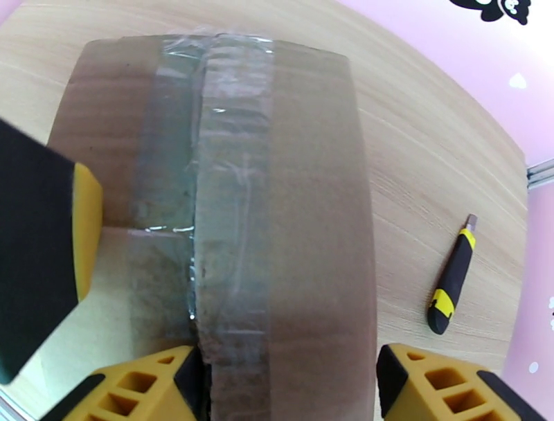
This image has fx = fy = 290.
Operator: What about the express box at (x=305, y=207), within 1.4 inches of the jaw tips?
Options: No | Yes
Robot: No
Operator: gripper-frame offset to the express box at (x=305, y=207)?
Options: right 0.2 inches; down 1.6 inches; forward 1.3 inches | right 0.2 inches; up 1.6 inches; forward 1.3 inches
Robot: right 0.2 inches; up 1.6 inches; forward 1.3 inches
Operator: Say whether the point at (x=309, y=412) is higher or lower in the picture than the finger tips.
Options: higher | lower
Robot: lower
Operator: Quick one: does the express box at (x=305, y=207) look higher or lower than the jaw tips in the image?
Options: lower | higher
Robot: higher
